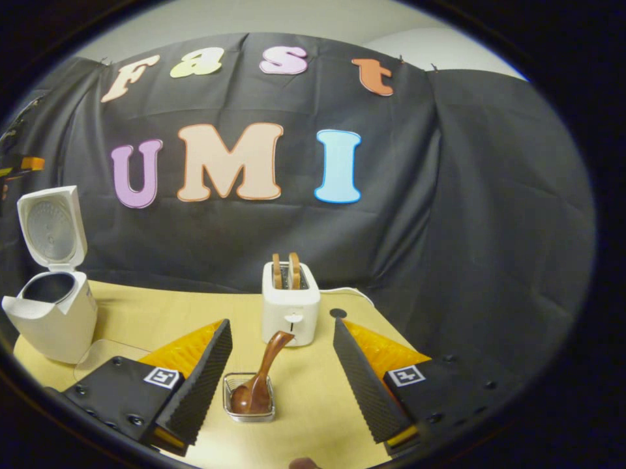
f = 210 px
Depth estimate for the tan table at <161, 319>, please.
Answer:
424 mm
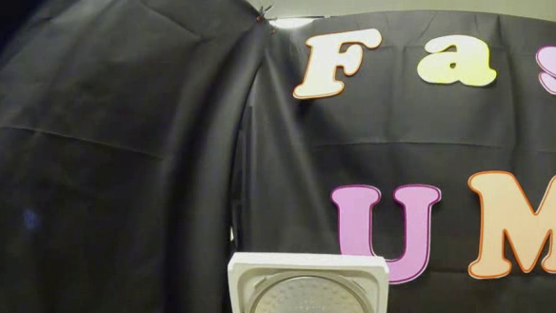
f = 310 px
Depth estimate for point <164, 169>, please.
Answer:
698 mm
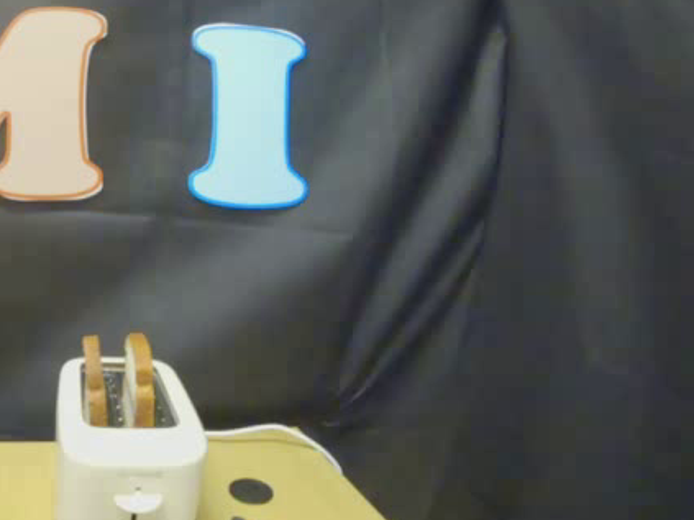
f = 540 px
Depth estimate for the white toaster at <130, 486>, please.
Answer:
342 mm
